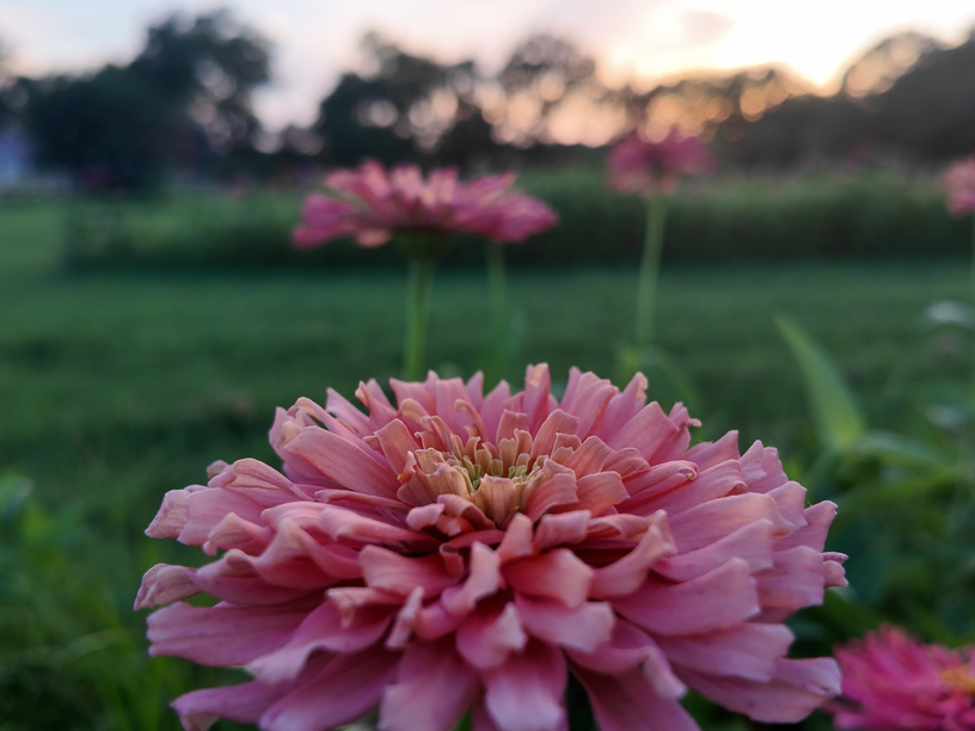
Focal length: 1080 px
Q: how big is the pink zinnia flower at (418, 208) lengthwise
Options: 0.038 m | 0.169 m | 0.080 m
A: 0.080 m
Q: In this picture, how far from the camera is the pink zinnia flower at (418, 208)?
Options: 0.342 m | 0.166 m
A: 0.342 m
